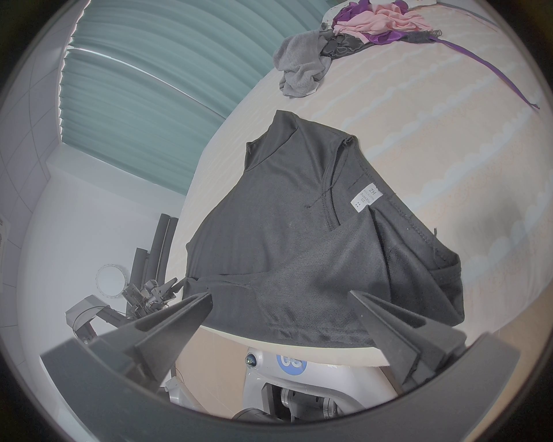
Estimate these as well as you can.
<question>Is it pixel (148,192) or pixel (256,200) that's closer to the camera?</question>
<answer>Pixel (256,200)</answer>
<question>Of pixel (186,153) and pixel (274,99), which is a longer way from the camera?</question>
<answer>Pixel (186,153)</answer>
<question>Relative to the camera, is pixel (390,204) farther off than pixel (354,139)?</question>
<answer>No</answer>
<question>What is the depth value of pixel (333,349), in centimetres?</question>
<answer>11.2 cm</answer>
